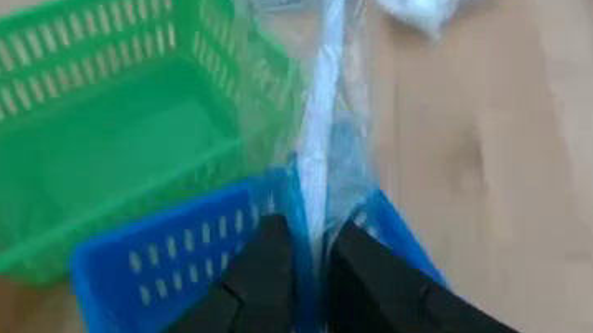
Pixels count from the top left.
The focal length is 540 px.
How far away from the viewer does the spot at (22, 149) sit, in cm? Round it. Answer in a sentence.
The spot at (22, 149) lies at roughly 26 centimeters from the camera.
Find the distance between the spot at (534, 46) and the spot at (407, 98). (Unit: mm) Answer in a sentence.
From the spot at (534, 46) to the spot at (407, 98) it is 106 millimeters.
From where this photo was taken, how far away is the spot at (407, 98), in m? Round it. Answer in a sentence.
Relative to the camera, the spot at (407, 98) sits at a depth of 0.32 meters.
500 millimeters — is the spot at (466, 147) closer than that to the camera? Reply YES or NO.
YES.
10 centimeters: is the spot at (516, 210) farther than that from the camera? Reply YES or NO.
YES.
